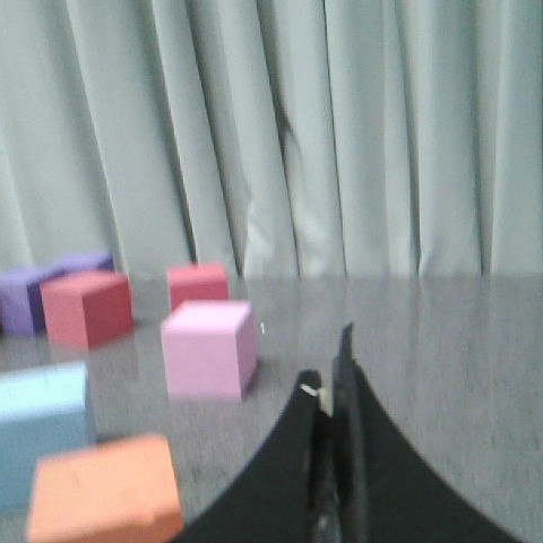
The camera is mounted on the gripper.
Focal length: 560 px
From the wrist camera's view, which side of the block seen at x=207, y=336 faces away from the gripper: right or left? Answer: left
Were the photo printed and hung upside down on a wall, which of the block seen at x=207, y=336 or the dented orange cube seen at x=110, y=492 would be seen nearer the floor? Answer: the block
